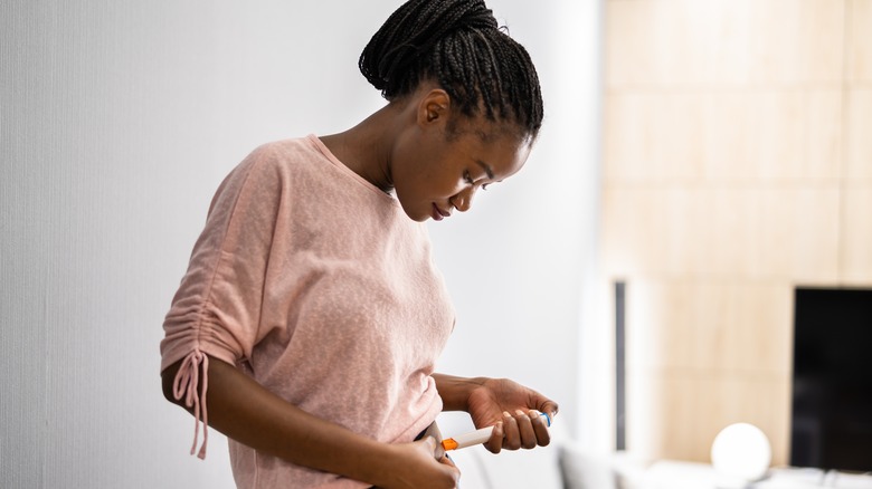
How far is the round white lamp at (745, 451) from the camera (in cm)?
394.1
